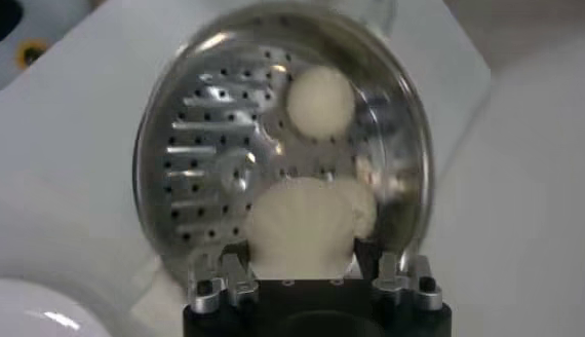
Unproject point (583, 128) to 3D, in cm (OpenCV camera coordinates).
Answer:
(44.9, -6.1, 52.2)

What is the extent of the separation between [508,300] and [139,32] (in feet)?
2.05

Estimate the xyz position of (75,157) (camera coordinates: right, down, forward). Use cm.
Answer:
(-26.7, -1.3, 40.9)

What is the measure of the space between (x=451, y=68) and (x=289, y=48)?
0.48m

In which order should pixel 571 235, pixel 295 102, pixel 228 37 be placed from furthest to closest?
pixel 571 235 → pixel 295 102 → pixel 228 37

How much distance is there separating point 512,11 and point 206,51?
0.91 metres

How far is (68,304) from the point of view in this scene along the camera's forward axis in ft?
1.25

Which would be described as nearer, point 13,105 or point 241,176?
point 241,176

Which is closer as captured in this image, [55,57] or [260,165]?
[260,165]

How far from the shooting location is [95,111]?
421 millimetres

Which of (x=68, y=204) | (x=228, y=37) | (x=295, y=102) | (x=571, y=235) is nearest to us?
(x=228, y=37)

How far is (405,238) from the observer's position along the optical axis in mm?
355

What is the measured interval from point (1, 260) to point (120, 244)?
12.1 centimetres

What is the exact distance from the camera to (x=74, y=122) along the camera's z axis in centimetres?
41.1

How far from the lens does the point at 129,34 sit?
44.3 cm

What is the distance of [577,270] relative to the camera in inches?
17.45

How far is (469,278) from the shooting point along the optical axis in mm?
504

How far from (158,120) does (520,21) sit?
0.91 meters

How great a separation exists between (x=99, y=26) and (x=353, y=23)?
0.33 meters

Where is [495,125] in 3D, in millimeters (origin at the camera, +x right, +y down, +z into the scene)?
(395, -83, 660)

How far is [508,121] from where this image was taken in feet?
2.11

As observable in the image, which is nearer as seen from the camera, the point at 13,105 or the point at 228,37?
the point at 228,37

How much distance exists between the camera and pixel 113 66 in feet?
1.42
